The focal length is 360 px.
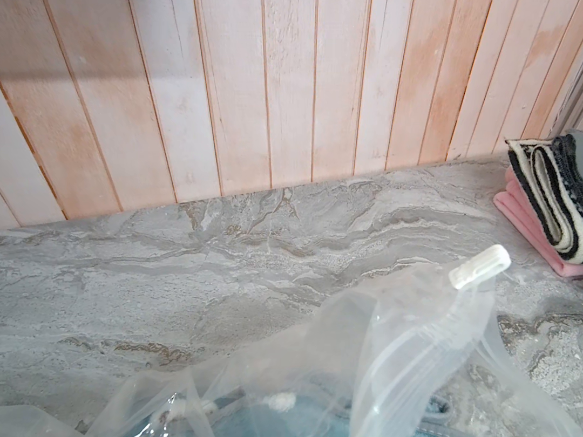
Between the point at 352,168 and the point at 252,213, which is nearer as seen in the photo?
the point at 252,213

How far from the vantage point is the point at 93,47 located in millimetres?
443

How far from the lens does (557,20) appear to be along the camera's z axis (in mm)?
577

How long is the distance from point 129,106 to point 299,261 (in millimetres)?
261

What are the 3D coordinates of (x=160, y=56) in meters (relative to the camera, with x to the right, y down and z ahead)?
(-0.141, -0.166, 0.463)

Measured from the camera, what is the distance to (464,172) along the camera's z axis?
60.1 centimetres

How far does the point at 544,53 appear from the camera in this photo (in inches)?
23.74

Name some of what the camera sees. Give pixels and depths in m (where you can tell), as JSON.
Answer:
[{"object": "white zip slider", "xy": [480, 267]}, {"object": "black-and-white cloth", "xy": [542, 198], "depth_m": 0.438}]

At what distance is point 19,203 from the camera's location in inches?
19.89

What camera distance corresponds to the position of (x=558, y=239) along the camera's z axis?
1.337ft

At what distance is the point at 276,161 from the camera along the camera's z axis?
57.0 centimetres

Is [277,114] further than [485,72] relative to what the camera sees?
No

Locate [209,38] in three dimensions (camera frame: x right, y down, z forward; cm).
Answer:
(-8.8, -19.0, 46.6)

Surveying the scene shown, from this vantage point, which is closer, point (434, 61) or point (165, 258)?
point (165, 258)

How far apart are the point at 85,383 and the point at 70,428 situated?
1.43 inches

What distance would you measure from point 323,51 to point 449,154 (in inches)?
12.10

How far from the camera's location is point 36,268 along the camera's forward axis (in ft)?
1.46

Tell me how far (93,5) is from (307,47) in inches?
8.96
